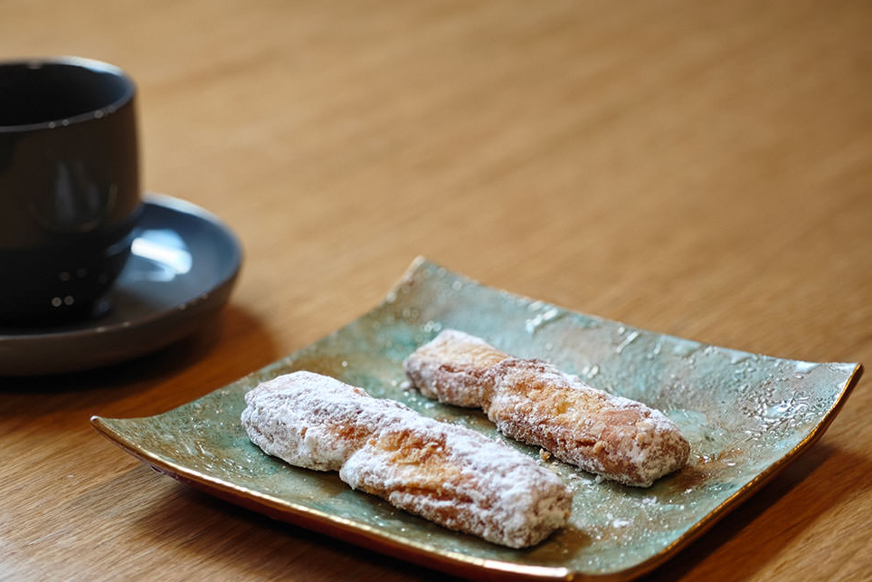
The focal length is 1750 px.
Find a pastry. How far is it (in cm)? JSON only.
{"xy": [407, 459], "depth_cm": 49.7}
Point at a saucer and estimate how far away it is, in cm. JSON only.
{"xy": [123, 331], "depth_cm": 57.7}
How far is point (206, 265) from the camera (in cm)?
65.2
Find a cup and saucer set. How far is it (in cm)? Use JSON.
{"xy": [22, 227], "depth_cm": 58.2}
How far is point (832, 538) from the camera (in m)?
0.503
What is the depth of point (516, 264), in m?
0.697
